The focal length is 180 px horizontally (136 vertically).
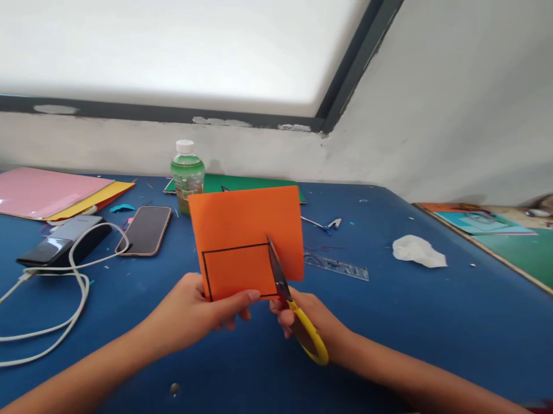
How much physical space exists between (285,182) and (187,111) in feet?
1.283

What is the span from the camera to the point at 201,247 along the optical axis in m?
0.163

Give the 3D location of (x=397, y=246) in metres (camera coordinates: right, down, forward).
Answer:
(0.265, 0.120, 0.488)

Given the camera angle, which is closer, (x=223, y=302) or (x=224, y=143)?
(x=223, y=302)

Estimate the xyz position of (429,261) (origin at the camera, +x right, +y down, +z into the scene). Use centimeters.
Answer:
(31.4, 15.5, 47.4)

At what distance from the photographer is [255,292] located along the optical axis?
17.8 cm

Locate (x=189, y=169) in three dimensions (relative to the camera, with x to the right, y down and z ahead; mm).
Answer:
(-155, -89, 301)

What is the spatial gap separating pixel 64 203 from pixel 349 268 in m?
0.663

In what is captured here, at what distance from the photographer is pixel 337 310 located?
32.7 cm

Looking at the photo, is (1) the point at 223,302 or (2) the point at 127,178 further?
(2) the point at 127,178

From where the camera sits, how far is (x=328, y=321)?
0.747ft

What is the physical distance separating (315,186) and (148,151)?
0.566 m

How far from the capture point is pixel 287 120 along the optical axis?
1.733 ft

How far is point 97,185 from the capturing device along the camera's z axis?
41.2cm

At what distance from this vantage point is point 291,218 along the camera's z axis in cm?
18.4

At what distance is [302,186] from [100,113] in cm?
64.3

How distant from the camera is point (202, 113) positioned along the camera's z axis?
1.459 feet

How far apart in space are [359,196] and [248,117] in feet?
1.564

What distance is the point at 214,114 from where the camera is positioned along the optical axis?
45.4cm

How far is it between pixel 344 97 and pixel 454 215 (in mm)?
909
